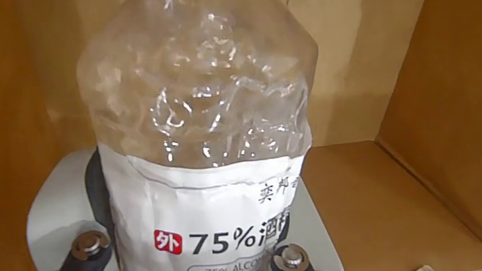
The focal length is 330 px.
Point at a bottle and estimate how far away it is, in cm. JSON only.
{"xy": [197, 100], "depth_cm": 7.5}
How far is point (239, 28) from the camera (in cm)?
7.5
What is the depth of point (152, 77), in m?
0.07
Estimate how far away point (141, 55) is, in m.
0.08
